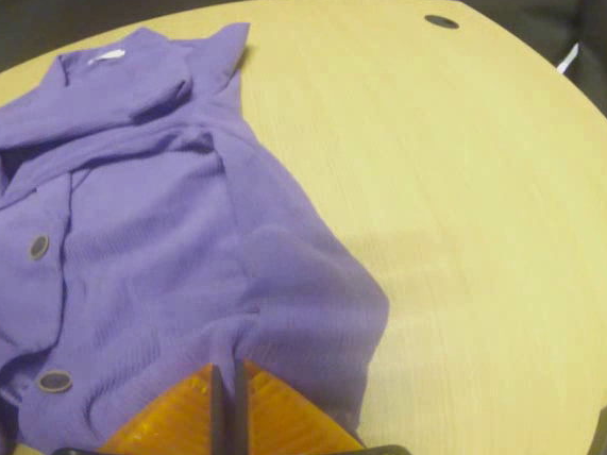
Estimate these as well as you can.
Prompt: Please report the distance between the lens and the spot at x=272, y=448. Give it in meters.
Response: 0.08 meters.

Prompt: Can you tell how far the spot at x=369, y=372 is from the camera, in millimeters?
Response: 169 millimeters.

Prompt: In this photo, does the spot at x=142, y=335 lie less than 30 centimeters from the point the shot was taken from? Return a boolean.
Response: True

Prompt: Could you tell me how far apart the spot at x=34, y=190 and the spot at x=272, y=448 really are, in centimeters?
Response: 28 centimeters.

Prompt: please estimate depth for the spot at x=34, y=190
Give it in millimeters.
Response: 215 millimeters.

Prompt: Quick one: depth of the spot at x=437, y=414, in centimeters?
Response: 16 centimeters.

